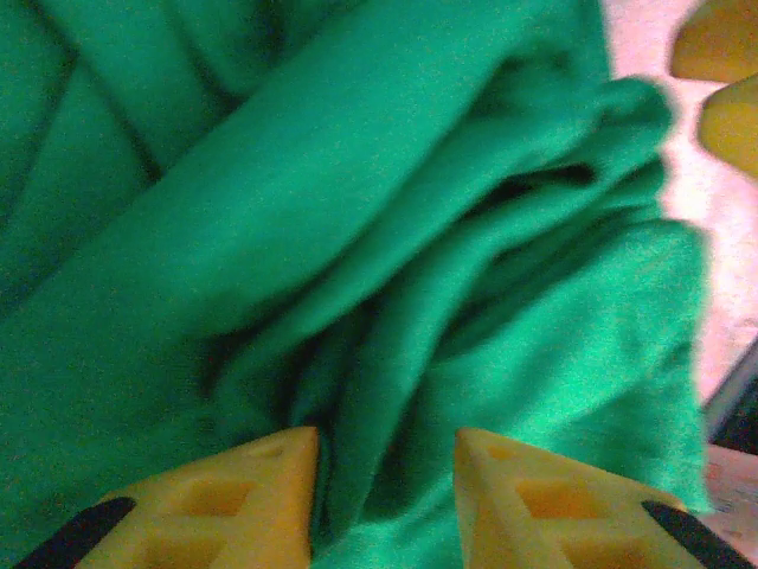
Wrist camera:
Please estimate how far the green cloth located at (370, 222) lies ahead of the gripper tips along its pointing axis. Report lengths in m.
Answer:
About 0.013 m
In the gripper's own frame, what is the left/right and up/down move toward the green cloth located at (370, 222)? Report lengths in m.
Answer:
Left: 0.003 m, up: 0.044 m
